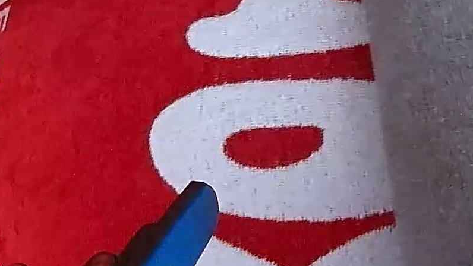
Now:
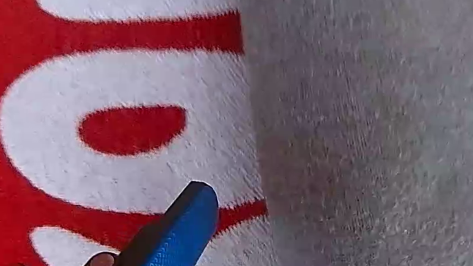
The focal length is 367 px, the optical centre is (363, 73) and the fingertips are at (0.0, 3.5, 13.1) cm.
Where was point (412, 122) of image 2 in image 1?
out of view
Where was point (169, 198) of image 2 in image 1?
[302, 206]
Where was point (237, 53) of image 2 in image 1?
[369, 80]
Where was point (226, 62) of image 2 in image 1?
[359, 88]
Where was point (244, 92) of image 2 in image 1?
[375, 111]
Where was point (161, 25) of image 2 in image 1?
[299, 59]
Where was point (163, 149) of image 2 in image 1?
[301, 163]
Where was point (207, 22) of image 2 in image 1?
[340, 54]
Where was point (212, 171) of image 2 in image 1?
[344, 182]
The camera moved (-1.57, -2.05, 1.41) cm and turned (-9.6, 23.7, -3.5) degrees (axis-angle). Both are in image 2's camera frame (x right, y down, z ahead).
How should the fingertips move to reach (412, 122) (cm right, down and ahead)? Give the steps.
In image 1: out of view, so can't triangulate
Estimated depth ≈ 13.2 cm
Right of the camera = (x − centre x) × depth ÷ focal length = (412 − 363) × 13.2 ÷ 367 = 1.8 cm
Down from the camera = (y − centre y) × depth ÷ focal length = (122 − 73) × 13.2 ÷ 367 = 1.8 cm
From the fingertips = (right, down, depth) − fingertips = (1.8, 1.8, 13.2) − (0.0, 3.5, 13.1) = (1.8, -1.7, 0.1) cm
Would closing now pinch that exact spot? maybe
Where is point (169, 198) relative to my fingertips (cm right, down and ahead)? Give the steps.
In image 1: (302, 206)
Lens distortion: too large to triangulate
Estimated depth ≈ 13.9 cm
Right of the camera ≈ -8.6 cm
Down from the camera ≈ 5.5 cm
From the fingertips = (right, down, depth) − fingertips = (-8.6, 5.5, 13.9) − (0.0, 3.5, 13.1) = (-8.6, 2.0, 0.8) cm
Would closing now pinch that exact spot? no
